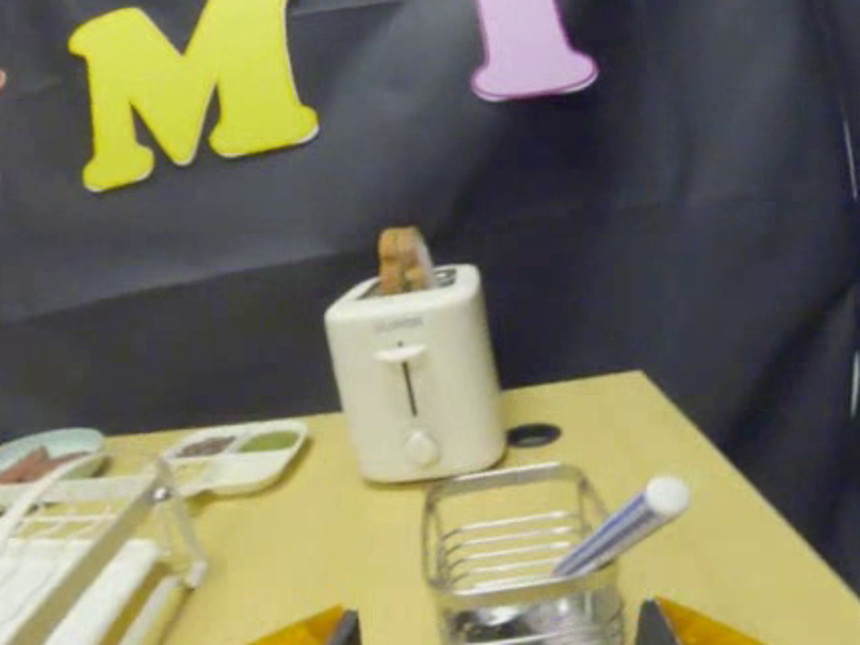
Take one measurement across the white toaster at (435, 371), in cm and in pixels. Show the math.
True span ≈ 12.3 cm
Edge pixels: (338, 389), (493, 362)
Span in the image = √((493 − 338)² + (389 − 362)²) = 157 px
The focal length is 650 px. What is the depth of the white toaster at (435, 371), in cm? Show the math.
Depth = focal length × true span / span in the image = 650 × 12.3 / 157 = 50.9 cm
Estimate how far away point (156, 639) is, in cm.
31.4
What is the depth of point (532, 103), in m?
0.77
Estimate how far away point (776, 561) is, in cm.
35.6
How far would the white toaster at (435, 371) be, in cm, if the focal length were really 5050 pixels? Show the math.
Depth = focal length × true span / span in the image = 5050 × 12.3 / 157 = 395.6 cm
